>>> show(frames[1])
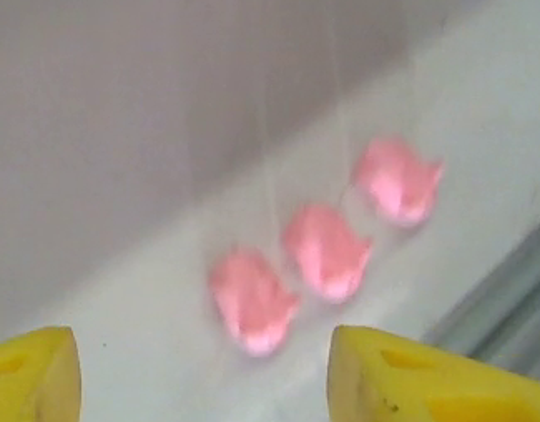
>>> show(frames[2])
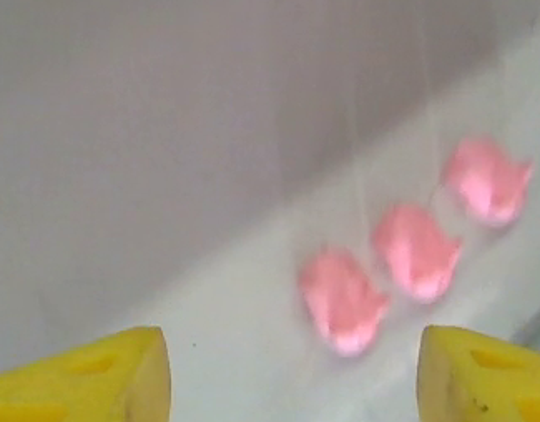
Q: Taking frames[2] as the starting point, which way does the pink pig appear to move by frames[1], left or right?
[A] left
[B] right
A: A
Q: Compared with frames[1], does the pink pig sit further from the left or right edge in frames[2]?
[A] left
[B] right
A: A
